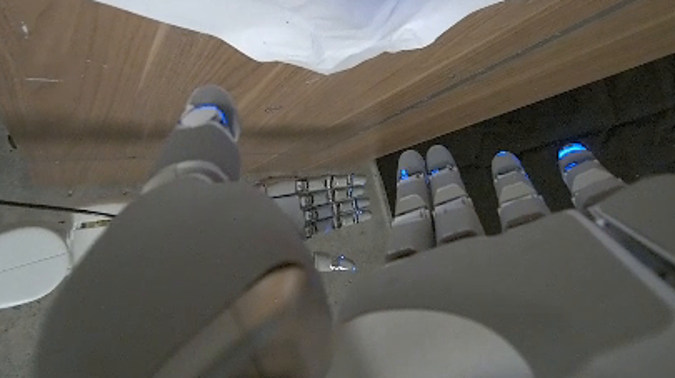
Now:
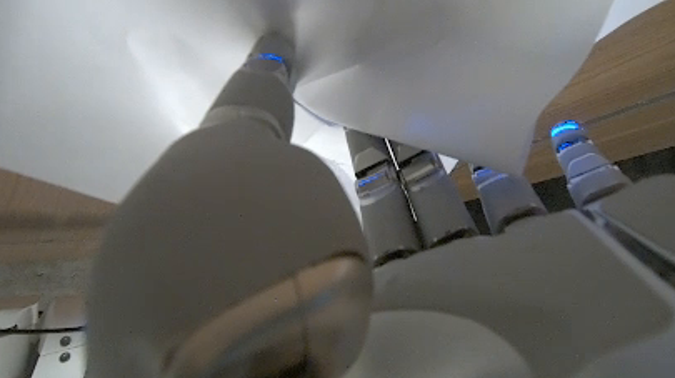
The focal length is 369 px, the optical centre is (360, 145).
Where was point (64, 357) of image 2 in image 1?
hidden
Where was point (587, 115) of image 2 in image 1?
[604, 2]
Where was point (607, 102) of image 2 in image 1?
out of view
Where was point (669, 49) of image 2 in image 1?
out of view
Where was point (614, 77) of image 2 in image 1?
out of view
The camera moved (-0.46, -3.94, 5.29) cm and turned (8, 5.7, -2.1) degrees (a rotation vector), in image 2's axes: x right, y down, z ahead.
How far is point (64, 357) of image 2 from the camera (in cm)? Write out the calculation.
In image 1: hidden, so can't triangulate
Depth ~ 35.8 cm
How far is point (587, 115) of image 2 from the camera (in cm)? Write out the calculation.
In image 1: (604, 2)
Lens distortion: small, but non-square pixels can throw off triangulation
Depth ~ 31.8 cm
